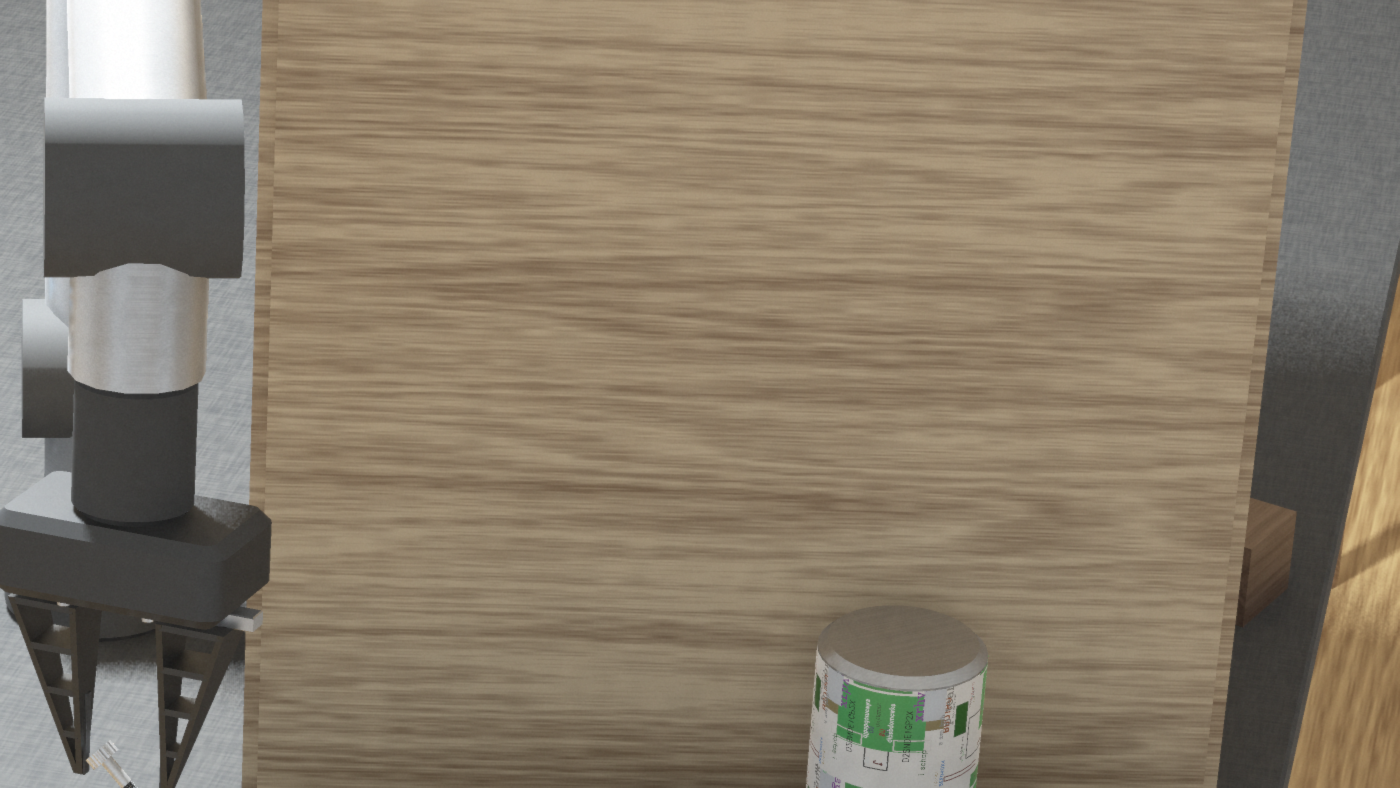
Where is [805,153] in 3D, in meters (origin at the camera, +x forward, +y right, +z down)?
(2.226, 0.045, -0.102)

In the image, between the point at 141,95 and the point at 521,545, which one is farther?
the point at 521,545

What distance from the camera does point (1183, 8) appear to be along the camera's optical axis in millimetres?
2208

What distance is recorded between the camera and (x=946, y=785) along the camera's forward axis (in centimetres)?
227.3

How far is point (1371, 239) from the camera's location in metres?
2.997

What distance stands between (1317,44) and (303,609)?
1162 millimetres

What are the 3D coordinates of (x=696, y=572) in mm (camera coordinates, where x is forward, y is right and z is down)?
(2307, -2, 78)

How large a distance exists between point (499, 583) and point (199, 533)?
15.29 inches

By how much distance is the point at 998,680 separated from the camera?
2.339 m

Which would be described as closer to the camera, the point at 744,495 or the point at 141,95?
the point at 141,95

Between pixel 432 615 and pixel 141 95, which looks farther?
pixel 432 615

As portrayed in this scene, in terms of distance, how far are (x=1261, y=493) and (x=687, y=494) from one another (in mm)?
491

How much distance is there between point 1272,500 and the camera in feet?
8.791

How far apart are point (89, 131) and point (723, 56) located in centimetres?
39.9

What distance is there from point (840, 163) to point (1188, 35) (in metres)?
0.156

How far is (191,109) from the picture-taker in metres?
1.895

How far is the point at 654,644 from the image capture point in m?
2.321

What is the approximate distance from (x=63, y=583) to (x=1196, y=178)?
564 millimetres

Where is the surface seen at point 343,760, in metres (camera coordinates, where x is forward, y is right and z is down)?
(2.336, -0.158, 0.162)

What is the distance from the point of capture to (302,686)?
2319 mm

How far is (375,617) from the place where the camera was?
2.307 m
